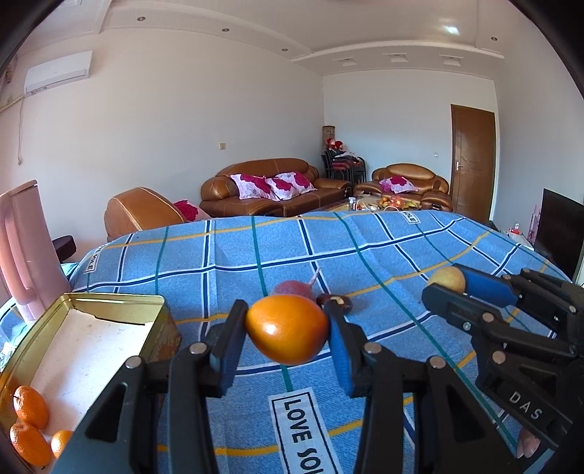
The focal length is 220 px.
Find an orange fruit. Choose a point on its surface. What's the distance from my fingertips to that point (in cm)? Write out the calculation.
Where the fingertips would meet: at (285, 307), depth ~ 13.1 cm
Orange fruit: at (287, 334), depth ~ 9.2 cm
Ahead = object depth - fingertip depth = 9.2 - 13.1 = -3.9 cm
Right of the fingertips ~ 0.1 cm
Down from the fingertips ~ 0.2 cm
Straight-line distance = sqrt(ahead**2 + right**2 + down**2) = sqrt((-3.9)**2 + 0.1**2 + 0.2**2) = 3.9 cm
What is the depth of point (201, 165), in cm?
247.3
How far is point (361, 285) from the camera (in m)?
0.291
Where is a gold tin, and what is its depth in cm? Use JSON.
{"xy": [109, 304], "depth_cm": 20.7}
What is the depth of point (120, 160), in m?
1.708
